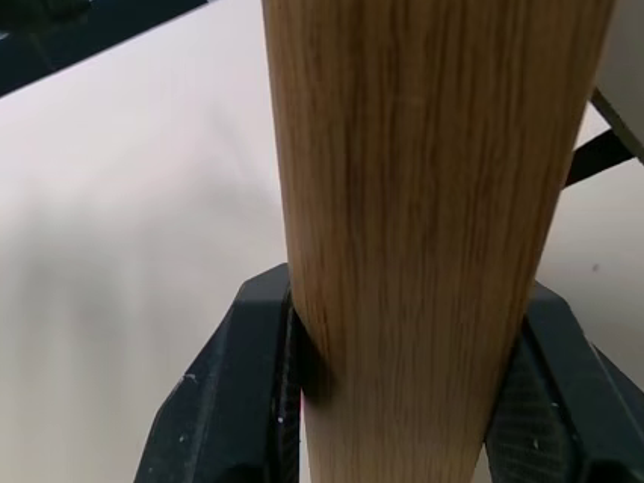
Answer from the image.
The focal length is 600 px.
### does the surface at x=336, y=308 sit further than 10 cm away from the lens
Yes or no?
no

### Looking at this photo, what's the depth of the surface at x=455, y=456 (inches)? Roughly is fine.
3 in

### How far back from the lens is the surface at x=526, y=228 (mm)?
61 mm

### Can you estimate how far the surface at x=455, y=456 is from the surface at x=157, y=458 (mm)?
46 mm

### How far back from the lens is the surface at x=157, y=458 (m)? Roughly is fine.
0.06 m

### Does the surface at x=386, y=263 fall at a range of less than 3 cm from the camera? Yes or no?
no

